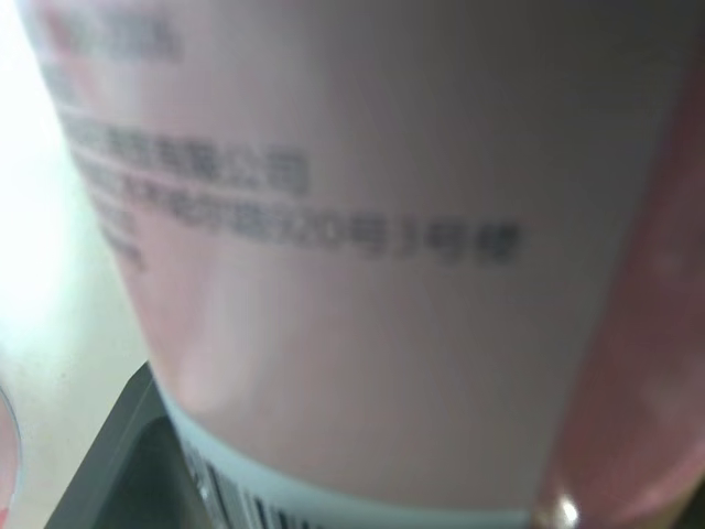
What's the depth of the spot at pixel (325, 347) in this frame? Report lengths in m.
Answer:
Depth: 0.102 meters.
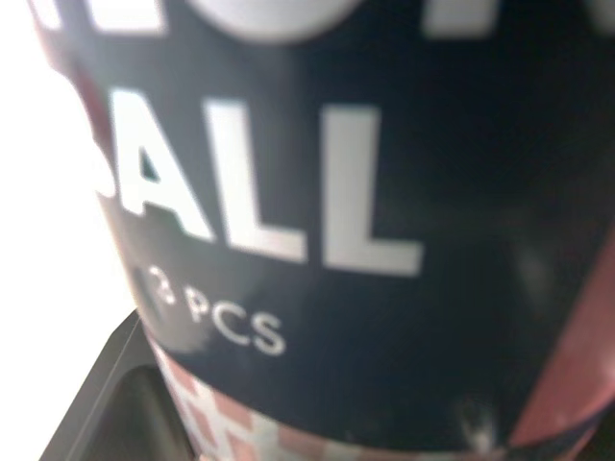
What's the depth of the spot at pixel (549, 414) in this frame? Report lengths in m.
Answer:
Depth: 0.073 meters.
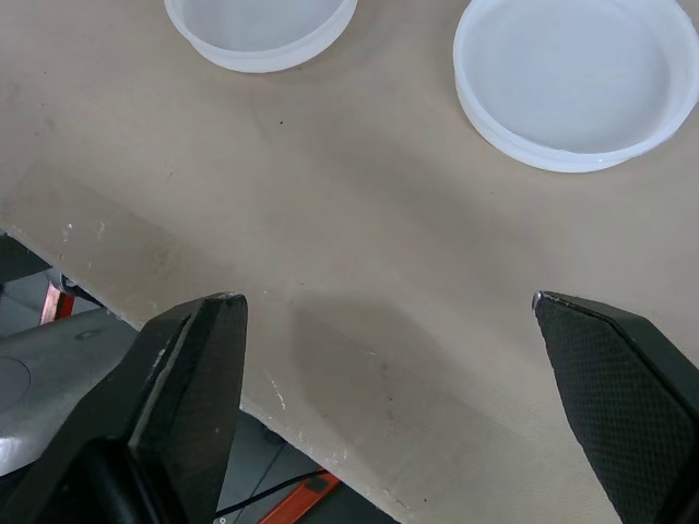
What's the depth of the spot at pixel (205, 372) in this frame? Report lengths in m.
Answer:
Depth: 0.072 meters.
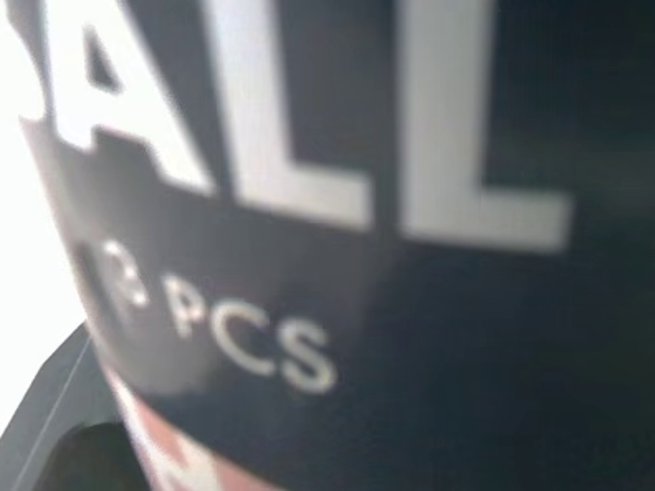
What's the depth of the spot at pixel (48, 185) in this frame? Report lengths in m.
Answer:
Depth: 0.066 meters.
